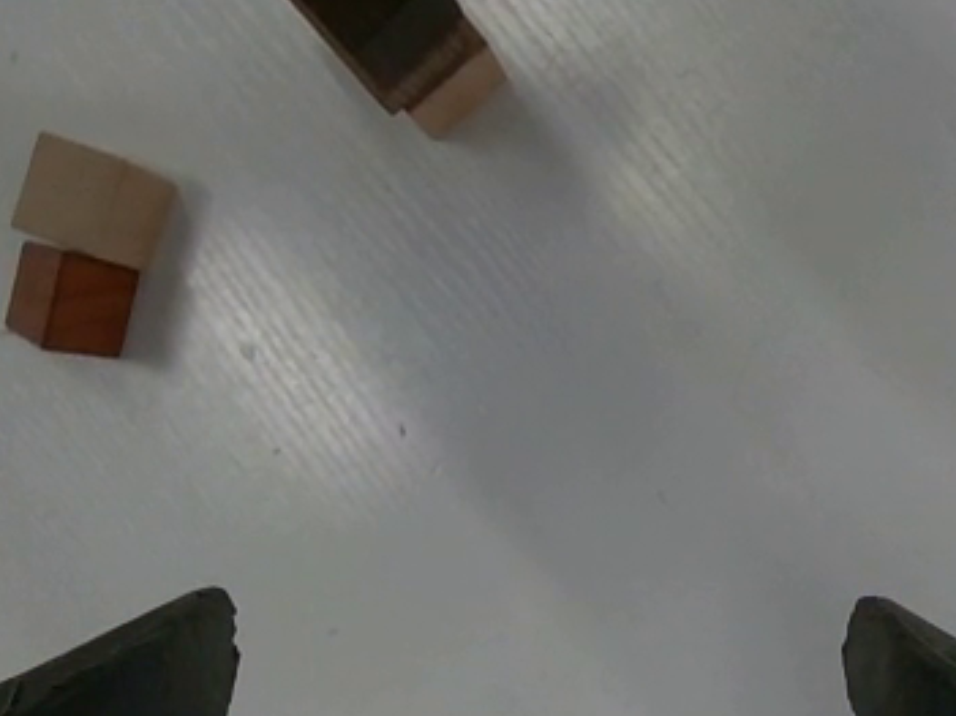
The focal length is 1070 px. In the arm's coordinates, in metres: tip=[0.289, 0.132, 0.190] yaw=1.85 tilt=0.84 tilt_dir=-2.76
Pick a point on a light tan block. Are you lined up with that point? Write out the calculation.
Light tan block: at (91, 200)
Where the gripper would land if lowered straight down: (632, 523)
Error right in the image ≈ -0.157 m
Error up in the image ≈ 0.096 m
Image right, in the arm's axes = (cos(yaw), sin(yaw)) = (cos(1.85), sin(1.85)) = (-0.276, 0.961)
Image up, in the arm's axes = (-sin(yaw), cos(yaw)) = (-0.961, -0.276)
Move = error right × image right + error up × image up = -0.157 × (-0.276, 0.961) + 0.096 × (-0.961, -0.276) = (-0.049, -0.177) m
Target = tip + move = (0.289, 0.132) + (-0.049, -0.177) = (0.240, -0.045) m
Length of the move = √((-0.049)² + (-0.177)²) = 0.184 m
Lined up (within 0.02 m)? 0.184 ≥ 0.02, so no
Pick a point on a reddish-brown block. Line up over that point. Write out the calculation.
Reddish-brown block: at (72, 300)
Where the gripper would land if lowered straight down: (632, 523)
Error right in the image ≈ -0.161 m
Error up in the image ≈ 0.066 m
Image right, in the arm's axes = (cos(yaw), sin(yaw)) = (cos(1.85), sin(1.85)) = (-0.276, 0.961)
Image up, in the arm's axes = (-sin(yaw), cos(yaw)) = (-0.961, -0.276)
Move = error right × image right + error up × image up = -0.161 × (-0.276, 0.961) + 0.066 × (-0.961, -0.276) = (-0.019, -0.173) m
Target = tip + move = (0.289, 0.132) + (-0.019, -0.173) = (0.270, -0.041) m
Length of the move = √((-0.019)² + (-0.173)²) = 0.174 m
Lined up before moving (within 0.02 m)? 0.174 ≥ 0.02, so no
